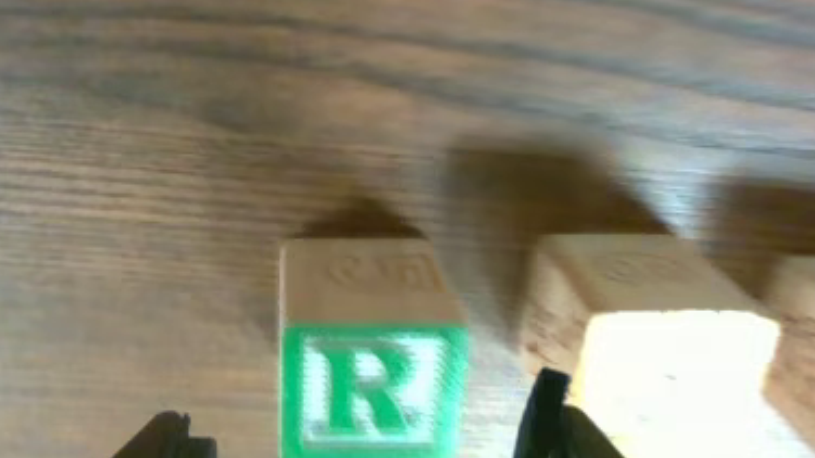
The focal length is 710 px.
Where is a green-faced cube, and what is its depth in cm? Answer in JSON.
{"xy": [376, 337], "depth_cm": 11.3}
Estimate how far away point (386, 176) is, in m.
0.134
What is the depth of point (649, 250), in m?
0.136
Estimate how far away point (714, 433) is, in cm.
12.5
